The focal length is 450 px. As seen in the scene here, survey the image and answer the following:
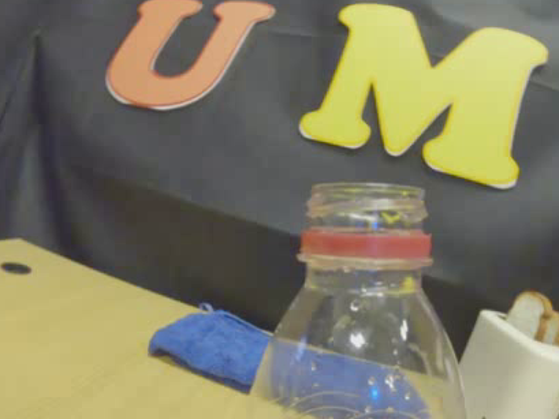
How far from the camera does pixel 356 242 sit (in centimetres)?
9.5

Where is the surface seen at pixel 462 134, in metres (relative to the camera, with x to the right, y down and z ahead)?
(0.291, -0.147, 0.660)

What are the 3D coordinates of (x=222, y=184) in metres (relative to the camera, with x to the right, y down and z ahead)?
(-0.106, -0.052, 0.797)

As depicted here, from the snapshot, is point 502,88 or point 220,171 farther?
point 220,171

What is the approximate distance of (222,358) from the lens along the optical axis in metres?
0.470

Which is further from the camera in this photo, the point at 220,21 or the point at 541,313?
the point at 220,21

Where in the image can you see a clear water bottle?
[356,406]

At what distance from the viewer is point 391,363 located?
8.8cm

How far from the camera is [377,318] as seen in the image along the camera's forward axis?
0.306ft

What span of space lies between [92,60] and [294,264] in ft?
2.503

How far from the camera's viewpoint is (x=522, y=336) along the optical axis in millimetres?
452

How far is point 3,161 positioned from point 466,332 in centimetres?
119.1

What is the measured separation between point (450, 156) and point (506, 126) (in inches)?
4.44

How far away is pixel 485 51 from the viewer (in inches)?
25.93

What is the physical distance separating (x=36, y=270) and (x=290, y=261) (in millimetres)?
513

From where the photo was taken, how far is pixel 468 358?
0.563m

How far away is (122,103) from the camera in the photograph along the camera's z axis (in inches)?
35.66
